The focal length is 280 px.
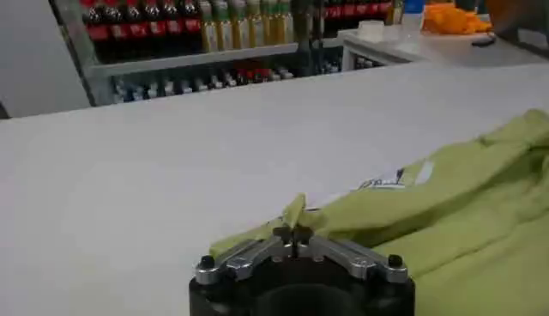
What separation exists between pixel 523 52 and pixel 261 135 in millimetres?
871

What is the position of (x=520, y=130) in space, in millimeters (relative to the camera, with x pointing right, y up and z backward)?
(342, 44, -392)

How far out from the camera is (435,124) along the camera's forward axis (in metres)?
0.452

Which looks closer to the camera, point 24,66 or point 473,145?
point 473,145

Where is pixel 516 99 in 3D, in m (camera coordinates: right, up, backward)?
(0.453, 0.117, -0.527)

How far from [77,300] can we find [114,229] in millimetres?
76

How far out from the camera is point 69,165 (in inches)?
15.54

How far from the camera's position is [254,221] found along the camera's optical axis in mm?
288

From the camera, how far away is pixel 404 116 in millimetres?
484

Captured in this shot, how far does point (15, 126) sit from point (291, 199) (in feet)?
1.750

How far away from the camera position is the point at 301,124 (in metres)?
0.472

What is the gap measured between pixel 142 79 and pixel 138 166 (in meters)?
1.193

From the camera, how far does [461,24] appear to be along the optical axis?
1060 millimetres

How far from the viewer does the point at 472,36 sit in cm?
104.0

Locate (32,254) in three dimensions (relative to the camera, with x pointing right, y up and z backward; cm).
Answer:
(-22.8, -8.7, -26.4)

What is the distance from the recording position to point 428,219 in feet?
0.884

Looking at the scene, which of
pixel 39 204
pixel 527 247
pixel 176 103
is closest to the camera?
pixel 527 247

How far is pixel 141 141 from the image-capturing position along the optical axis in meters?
0.444

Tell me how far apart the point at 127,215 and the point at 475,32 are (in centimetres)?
133.3

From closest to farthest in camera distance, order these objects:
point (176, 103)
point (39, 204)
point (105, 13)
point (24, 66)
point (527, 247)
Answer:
1. point (527, 247)
2. point (39, 204)
3. point (176, 103)
4. point (105, 13)
5. point (24, 66)

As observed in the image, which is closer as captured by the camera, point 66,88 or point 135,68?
point 135,68

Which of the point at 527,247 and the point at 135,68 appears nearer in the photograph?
the point at 527,247

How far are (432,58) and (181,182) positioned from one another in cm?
79.1
